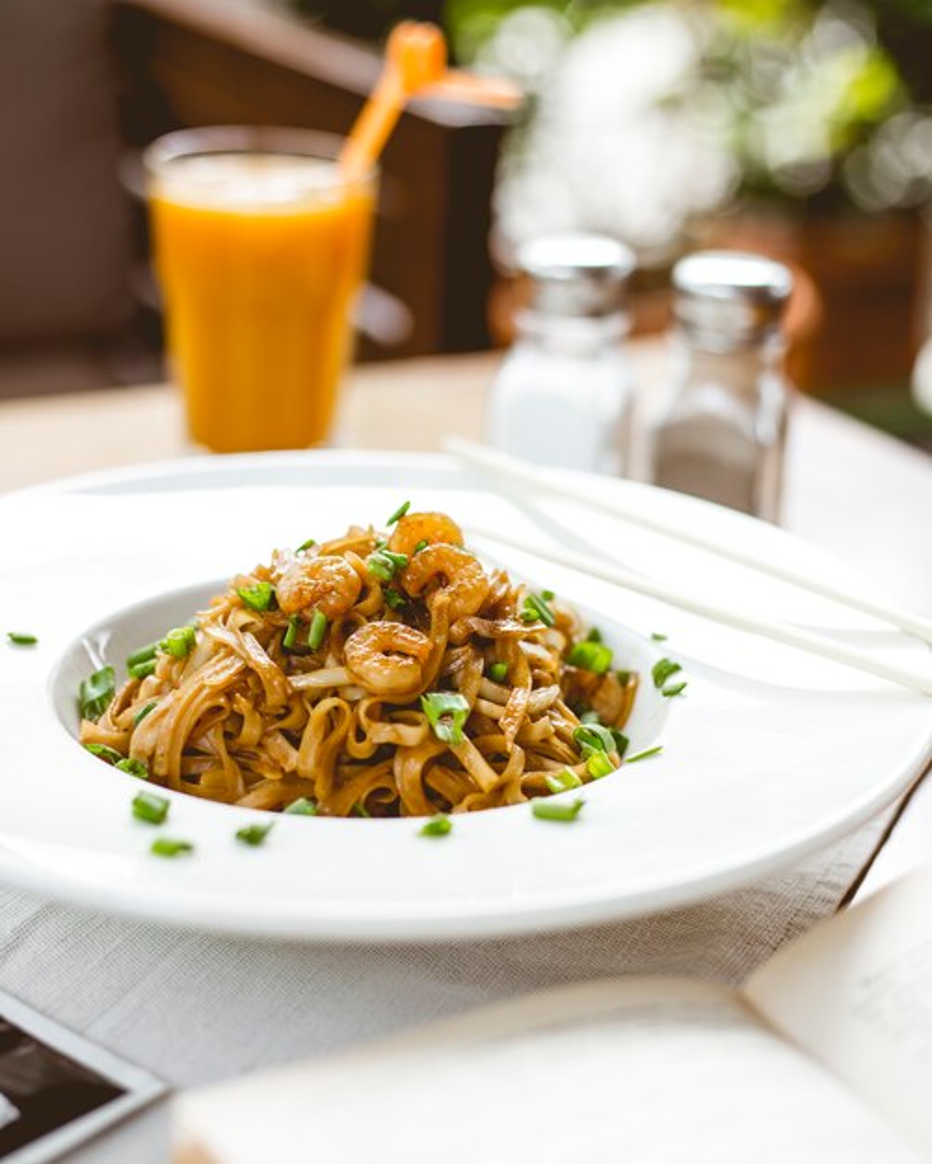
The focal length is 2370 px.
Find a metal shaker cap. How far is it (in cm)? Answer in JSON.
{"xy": [730, 298], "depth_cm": 81.4}
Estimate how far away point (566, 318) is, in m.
0.838
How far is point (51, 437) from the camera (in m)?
0.917
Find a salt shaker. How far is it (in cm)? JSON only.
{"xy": [726, 383], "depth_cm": 83.4}
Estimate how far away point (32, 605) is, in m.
0.671
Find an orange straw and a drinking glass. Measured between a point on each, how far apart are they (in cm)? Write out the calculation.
Orange straw: at (408, 80), depth ≈ 87.0 cm
Drinking glass: at (257, 279), depth ≈ 88.4 cm
Offset in the image plane ≈ 9.1 cm
Depth offset = 88.4 − 87.0 = 1.4 cm
Total distance = √(offset in the image plane² + depth offset²) = √(9.1² + 1.4²) = 9.2 cm
